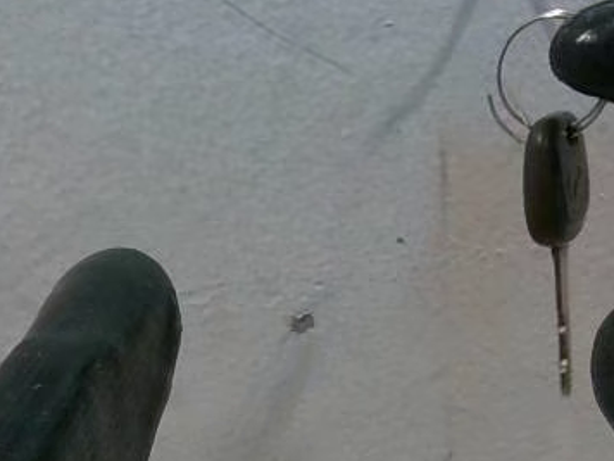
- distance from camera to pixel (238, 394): 23.7 centimeters
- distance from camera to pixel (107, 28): 20.3 centimeters
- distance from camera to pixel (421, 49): 21.7 centimeters
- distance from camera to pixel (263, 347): 23.5 centimeters
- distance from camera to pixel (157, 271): 10.2 centimeters
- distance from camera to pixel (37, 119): 20.8 centimeters
